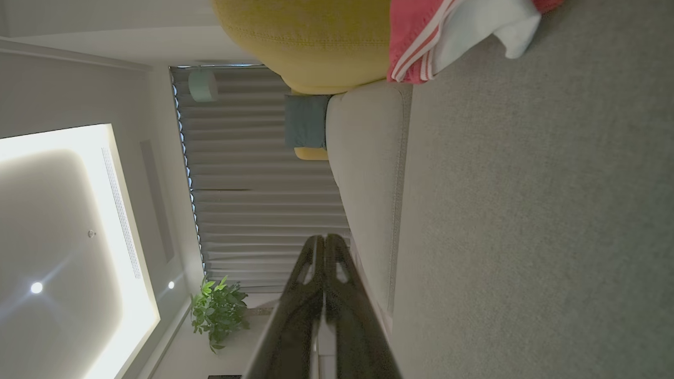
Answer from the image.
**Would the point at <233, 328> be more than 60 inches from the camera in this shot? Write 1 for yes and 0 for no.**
1

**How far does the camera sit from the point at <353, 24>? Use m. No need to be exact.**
The camera is 0.49 metres from the point at <353, 24>.

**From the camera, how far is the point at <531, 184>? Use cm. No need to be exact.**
The depth is 17 centimetres.

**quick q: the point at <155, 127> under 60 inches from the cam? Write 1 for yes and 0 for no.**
0

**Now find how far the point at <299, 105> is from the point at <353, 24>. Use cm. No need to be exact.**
My estimate is 241 centimetres.

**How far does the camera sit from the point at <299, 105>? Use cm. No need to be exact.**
I'd say 282 centimetres.

